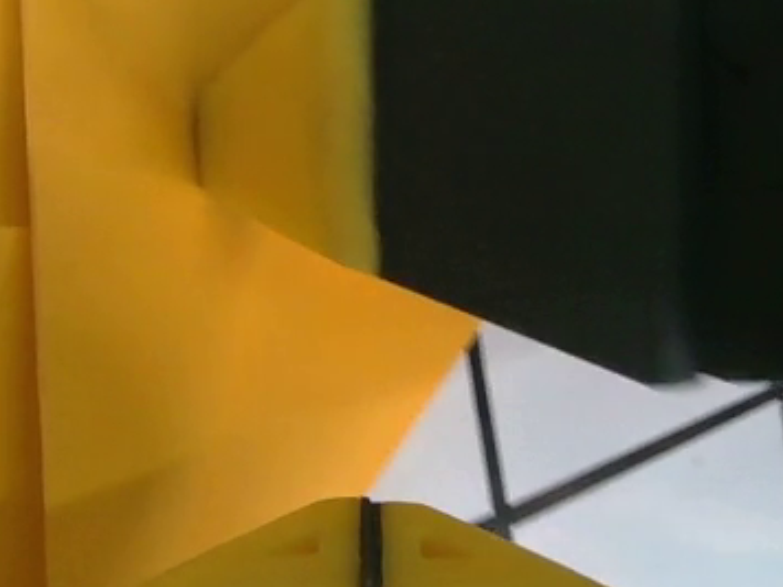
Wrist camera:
<question>Tell me whether the paper seen at (168, 293) is left or right of the end effector.</question>
<answer>left</answer>
<question>tcp to the paper seen at (168, 293) along the approach axis, how far
Answer in centimetres. Digits only.</question>
<answer>3.4</answer>
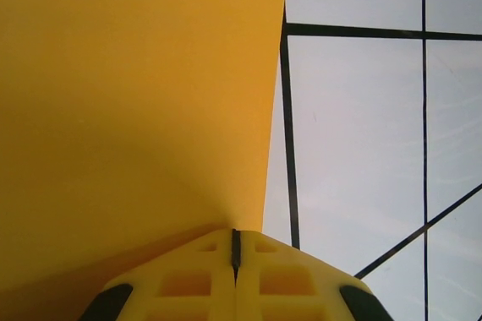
<question>Tell me whether the paper seen at (114, 73) is left or right of the end effector.</question>
<answer>left</answer>
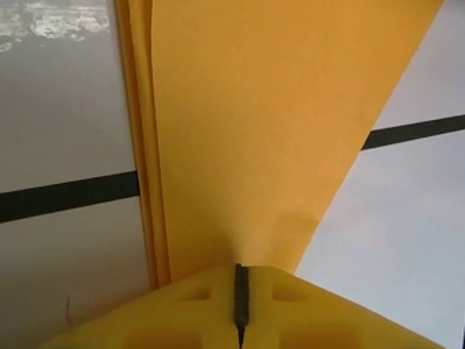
<question>Tell me whether the sheet seen at (306, 41) is left or right of the end effector.</question>
<answer>right</answer>
